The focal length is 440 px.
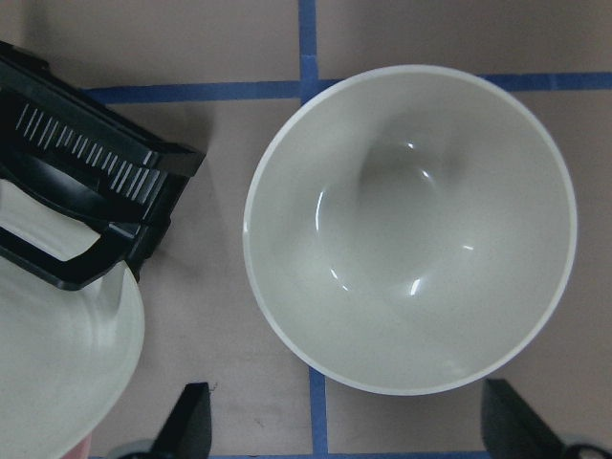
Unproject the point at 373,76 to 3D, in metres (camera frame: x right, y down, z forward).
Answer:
(0.028, -0.066, 0.190)

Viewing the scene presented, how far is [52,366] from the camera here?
0.206 m

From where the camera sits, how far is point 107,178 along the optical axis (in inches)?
9.91

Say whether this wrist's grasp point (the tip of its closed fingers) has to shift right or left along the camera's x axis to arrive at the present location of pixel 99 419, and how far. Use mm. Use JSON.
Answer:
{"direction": "left", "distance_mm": 92}

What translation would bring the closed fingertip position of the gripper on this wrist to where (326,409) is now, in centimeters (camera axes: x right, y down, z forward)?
(-0.1, 6.0, 13.0)

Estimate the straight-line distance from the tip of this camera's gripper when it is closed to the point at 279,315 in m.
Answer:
0.064

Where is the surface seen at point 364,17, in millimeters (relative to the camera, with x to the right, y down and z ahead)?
(32, -121, 252)

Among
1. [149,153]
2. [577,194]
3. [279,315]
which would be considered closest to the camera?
[149,153]

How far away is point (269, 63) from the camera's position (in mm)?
256

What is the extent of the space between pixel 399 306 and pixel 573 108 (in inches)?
6.09

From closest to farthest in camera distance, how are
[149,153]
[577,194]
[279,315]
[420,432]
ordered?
[149,153] < [279,315] < [577,194] < [420,432]

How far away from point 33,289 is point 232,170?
12.2 centimetres

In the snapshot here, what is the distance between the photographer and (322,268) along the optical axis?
26.1 centimetres

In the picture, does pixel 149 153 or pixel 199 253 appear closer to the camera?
pixel 149 153

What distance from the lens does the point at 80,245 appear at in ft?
0.827

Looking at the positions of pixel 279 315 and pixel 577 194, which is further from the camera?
pixel 577 194

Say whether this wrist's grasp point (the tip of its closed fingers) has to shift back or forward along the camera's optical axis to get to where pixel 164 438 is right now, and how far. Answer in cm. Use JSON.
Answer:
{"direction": "back", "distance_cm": 4.8}

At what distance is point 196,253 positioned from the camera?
0.901 feet

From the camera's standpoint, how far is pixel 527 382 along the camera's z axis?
0.940 ft

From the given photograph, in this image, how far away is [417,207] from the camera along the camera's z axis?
0.271 meters

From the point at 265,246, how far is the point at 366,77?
0.091 m

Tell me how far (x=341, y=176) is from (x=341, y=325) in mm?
88

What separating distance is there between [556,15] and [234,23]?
0.599 ft

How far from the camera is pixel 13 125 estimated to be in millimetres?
251

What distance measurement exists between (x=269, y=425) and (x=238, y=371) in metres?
0.042

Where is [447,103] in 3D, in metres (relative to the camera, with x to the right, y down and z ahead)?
(0.067, -0.062, 0.214)

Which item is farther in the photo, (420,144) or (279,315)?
(420,144)
